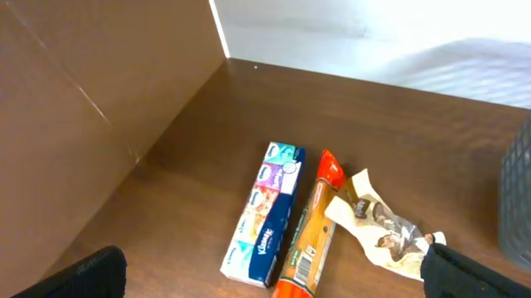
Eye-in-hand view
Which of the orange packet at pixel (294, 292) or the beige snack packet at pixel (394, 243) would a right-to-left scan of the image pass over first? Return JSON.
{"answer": "the beige snack packet"}
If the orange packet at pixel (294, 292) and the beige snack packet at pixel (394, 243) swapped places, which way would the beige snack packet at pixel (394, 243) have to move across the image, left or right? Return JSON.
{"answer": "left"}
